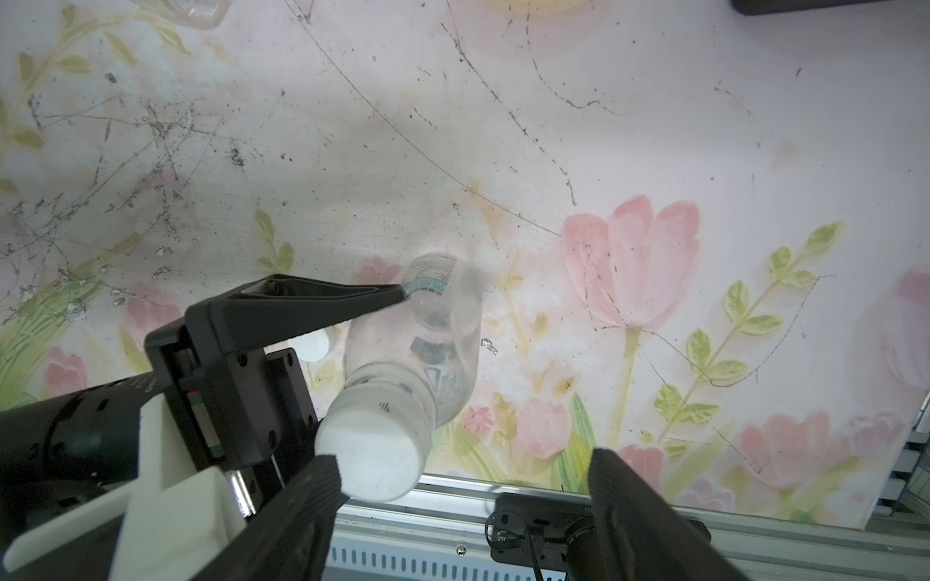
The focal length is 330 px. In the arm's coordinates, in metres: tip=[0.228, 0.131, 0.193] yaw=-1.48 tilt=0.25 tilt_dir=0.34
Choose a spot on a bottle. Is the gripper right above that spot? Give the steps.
Bottle: pixel (411, 345)
Spot straight below the gripper: (476, 301)
Error right in the image ≈ -0.027 m
Error up in the image ≈ 0.012 m, ignoring height (the point only appears below the landing spot because of the viewpoint)
Image right, in the arm's axes = (cos(yaw), sin(yaw)) = (cos(-1.48), sin(-1.48)) = (0.091, -0.996)
Image up, in the arm's axes = (-sin(yaw), cos(yaw)) = (0.996, 0.091)
Move = error right · image right + error up · image up = -0.027 · (0.091, -0.996) + 0.012 · (0.996, 0.091) = (0.009, 0.028) m
Target = tip + move = (0.228, 0.131) + (0.009, 0.028) = (0.237, 0.159) m
Distance to move = √(0.009² + 0.028²) = 0.029 m
Lined up (within 0.02 m)? 0.029 ≥ 0.02, so no
